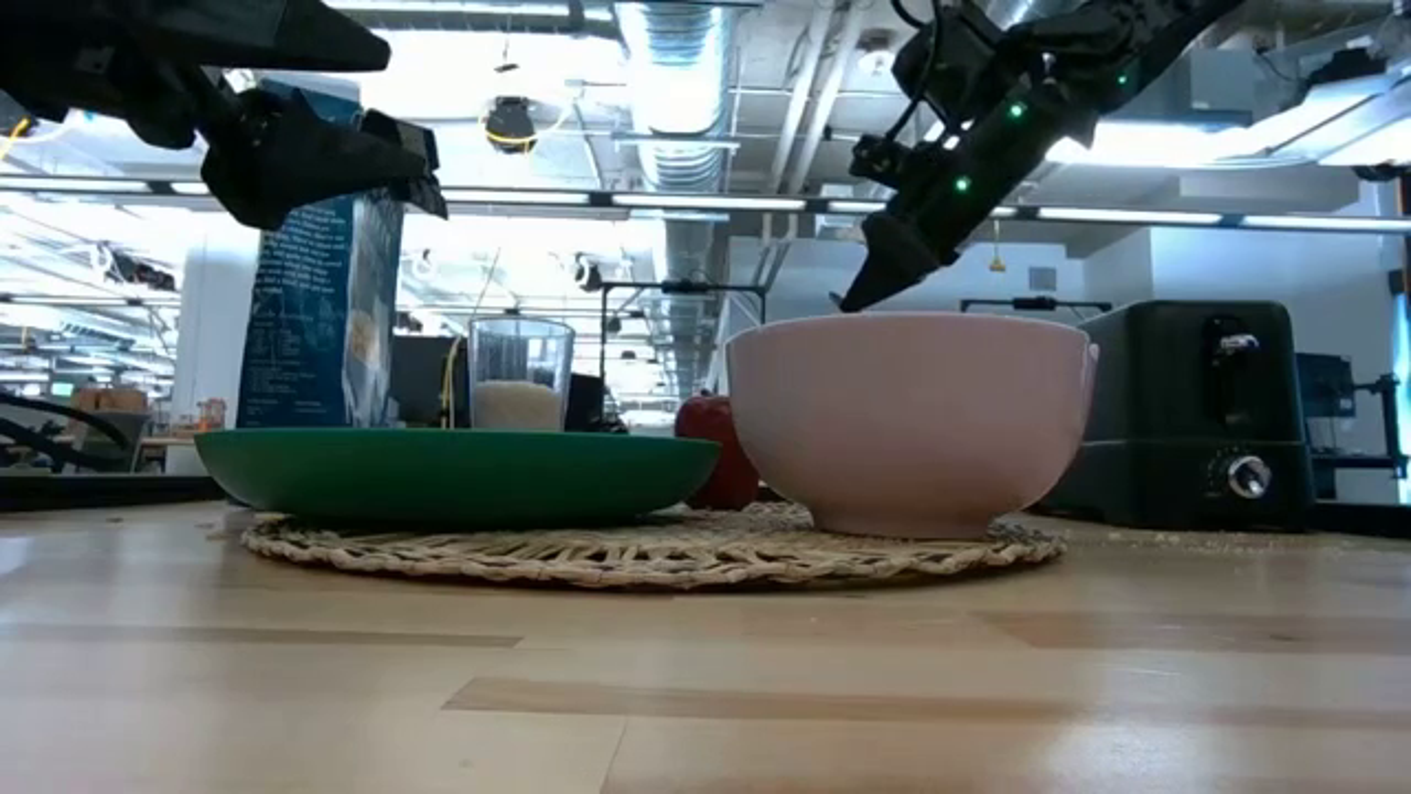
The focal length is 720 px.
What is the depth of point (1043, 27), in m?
0.479
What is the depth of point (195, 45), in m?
0.241
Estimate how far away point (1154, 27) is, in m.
0.459
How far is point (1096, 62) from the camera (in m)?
0.478
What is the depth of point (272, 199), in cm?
34.0
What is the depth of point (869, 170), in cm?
53.9
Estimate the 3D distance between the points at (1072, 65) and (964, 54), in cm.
7.3
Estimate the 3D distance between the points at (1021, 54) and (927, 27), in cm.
7.3
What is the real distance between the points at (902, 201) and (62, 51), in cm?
48.0
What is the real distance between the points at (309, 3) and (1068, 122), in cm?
45.0
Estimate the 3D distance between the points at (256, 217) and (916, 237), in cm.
39.3
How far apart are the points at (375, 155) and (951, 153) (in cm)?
38.9
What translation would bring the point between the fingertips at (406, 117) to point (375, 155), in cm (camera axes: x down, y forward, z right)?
0.5, 3.3, -2.9
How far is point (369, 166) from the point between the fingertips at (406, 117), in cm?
4.6
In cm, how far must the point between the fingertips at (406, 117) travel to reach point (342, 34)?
4.8
